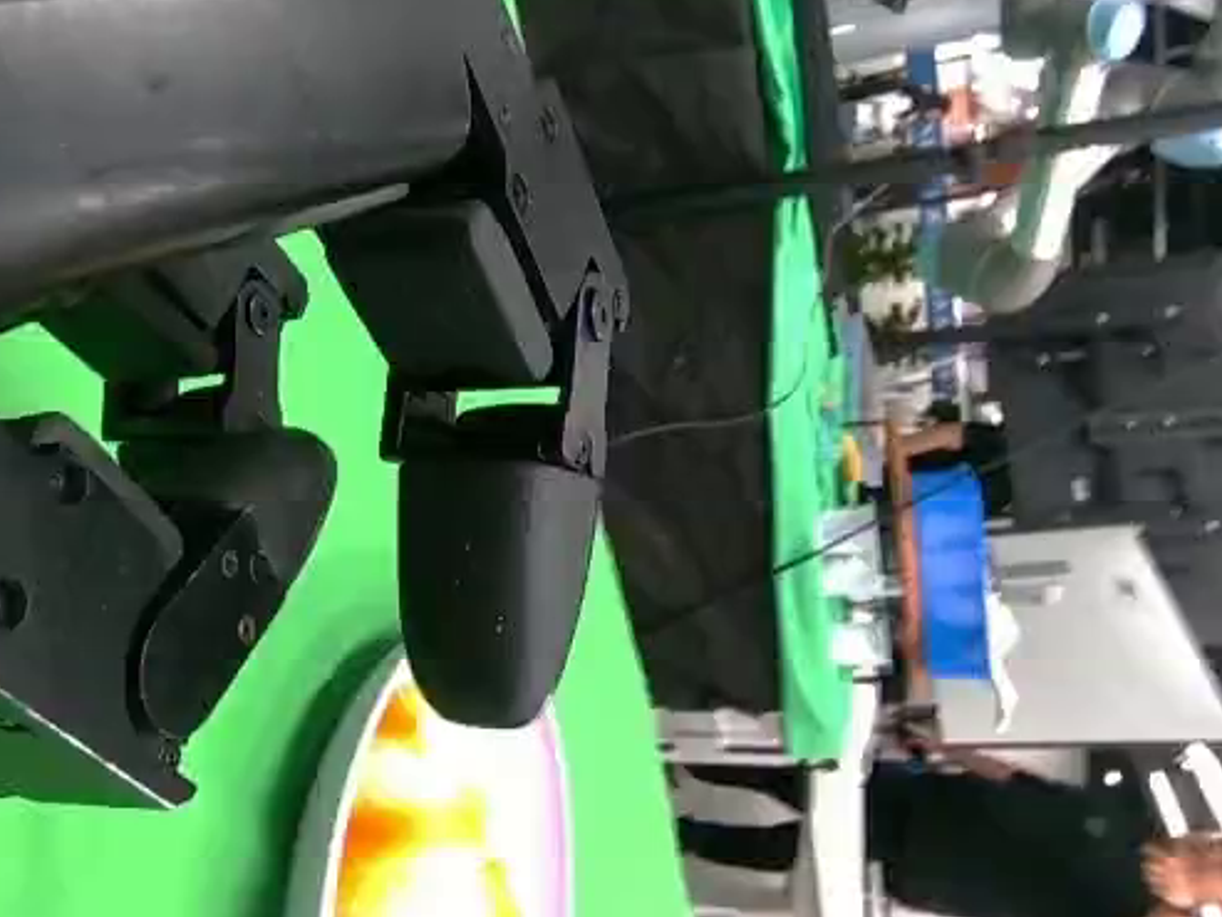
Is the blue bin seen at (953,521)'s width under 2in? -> nope
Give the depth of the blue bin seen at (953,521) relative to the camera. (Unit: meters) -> ~1.141m
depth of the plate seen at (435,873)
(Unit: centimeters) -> ~29.3cm
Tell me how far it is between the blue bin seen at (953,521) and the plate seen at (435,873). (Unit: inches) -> ~40.1in
